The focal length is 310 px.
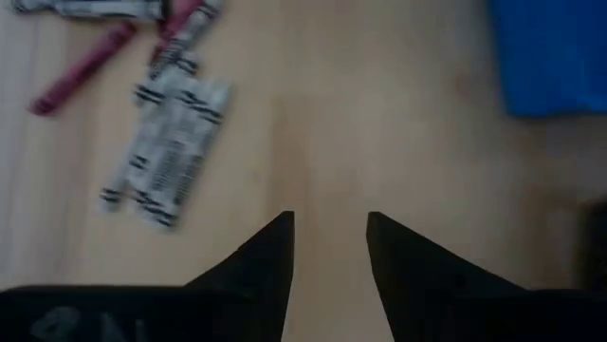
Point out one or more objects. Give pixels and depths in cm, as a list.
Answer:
- silver-grey (167, 156): 17.0 cm

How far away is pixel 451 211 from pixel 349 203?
5.2cm

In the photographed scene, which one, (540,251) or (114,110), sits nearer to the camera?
(540,251)

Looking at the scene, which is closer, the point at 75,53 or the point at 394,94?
the point at 394,94

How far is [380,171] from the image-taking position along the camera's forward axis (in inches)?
6.43

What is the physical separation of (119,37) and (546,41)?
24.0cm

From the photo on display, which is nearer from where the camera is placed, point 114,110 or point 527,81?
point 527,81

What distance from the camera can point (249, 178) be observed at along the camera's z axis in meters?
0.170

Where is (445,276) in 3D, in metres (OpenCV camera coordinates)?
(0.029, 0.021, 0.062)

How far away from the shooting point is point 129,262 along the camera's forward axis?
0.172 m

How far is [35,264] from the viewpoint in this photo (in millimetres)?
178

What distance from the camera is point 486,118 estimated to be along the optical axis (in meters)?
0.161

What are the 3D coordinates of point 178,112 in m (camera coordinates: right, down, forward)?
(-0.071, -0.034, 0.173)

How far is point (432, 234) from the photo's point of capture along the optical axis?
0.157m

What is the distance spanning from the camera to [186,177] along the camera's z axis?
0.551 feet

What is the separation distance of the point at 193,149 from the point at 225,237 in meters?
0.052

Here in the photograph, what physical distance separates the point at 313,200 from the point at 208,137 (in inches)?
2.69

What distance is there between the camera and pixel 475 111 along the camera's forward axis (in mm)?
162
